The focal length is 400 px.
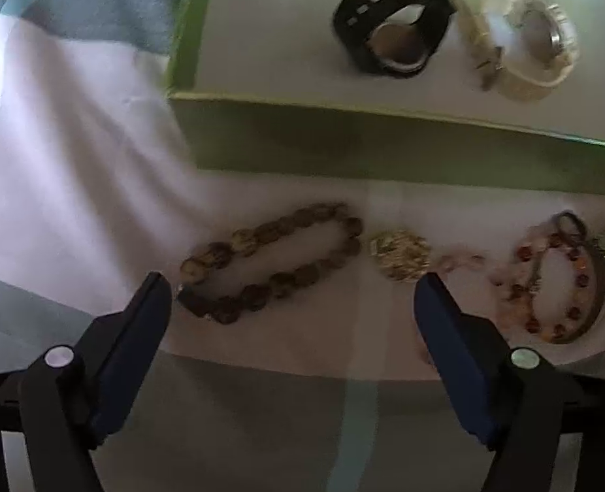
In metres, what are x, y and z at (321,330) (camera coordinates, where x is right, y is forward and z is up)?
(0.008, 0.169, -0.036)

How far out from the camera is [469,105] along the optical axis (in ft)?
0.617

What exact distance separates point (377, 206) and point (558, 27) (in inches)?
5.52

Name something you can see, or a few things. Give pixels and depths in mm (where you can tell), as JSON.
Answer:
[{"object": "brown bead bracelet", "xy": [272, 261]}, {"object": "white watch", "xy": [526, 39], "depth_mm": 189}, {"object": "gold brooch", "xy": [399, 255], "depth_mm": 176}, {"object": "black watch", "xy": [392, 26]}, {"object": "dark bangle", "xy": [553, 281]}]

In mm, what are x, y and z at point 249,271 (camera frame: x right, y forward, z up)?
(-22, 167, -11)

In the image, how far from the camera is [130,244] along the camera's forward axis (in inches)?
6.32

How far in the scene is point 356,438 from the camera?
0.167m

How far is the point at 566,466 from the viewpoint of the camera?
0.179 meters

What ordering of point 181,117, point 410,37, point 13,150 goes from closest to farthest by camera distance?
1. point 181,117
2. point 13,150
3. point 410,37

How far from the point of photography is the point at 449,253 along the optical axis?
0.180 metres

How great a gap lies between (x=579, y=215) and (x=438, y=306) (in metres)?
0.156

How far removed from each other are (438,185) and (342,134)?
8.0 cm

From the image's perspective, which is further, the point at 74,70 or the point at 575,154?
the point at 74,70

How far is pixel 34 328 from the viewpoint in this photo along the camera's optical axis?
0.496 ft

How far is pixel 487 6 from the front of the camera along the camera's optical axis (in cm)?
18.3

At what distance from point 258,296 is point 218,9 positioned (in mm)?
140

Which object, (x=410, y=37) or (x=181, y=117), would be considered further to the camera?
(x=410, y=37)

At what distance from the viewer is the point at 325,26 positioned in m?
0.180
